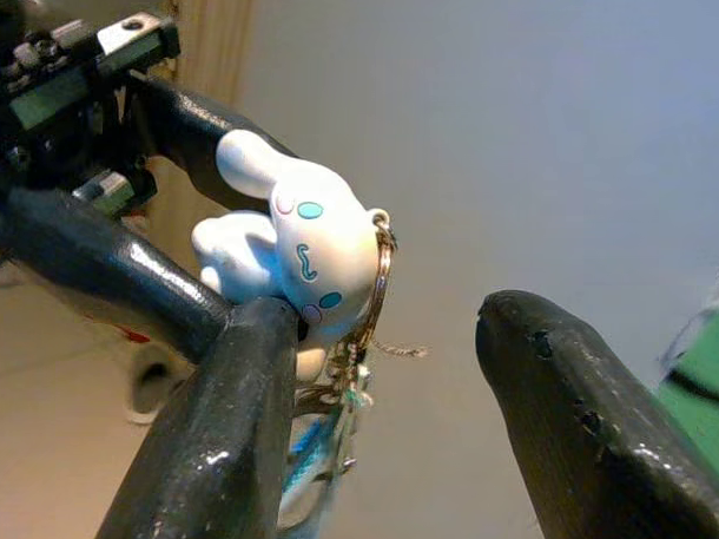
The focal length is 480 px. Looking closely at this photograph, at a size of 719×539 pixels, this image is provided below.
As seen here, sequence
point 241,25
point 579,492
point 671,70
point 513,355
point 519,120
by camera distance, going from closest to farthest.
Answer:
point 579,492, point 513,355, point 671,70, point 519,120, point 241,25

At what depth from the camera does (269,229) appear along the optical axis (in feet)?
0.338

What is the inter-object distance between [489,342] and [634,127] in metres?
0.374

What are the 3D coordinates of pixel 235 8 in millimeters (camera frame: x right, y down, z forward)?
(-189, -397, 713)

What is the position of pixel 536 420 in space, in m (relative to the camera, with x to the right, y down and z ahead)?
(0.028, 0.024, 0.075)

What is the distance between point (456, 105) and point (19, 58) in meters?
0.434

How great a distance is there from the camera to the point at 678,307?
0.386 meters

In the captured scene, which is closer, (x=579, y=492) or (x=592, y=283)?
(x=579, y=492)

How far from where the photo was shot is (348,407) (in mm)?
122

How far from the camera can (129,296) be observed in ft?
0.325

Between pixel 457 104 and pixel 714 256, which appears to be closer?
pixel 714 256

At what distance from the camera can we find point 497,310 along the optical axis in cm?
9.5

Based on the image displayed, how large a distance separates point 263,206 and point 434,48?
0.439m

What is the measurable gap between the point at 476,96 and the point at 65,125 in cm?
41.9

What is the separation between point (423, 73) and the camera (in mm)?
504

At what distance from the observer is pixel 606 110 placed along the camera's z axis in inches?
15.65

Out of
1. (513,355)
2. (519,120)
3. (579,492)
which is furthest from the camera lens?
(519,120)

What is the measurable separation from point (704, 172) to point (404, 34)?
0.317m

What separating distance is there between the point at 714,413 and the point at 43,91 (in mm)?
475

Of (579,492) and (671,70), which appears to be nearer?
(579,492)

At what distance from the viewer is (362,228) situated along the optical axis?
0.339 ft

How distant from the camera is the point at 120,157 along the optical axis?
0.488 feet

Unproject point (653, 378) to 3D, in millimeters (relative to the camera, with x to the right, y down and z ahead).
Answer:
(251, 93, 405)
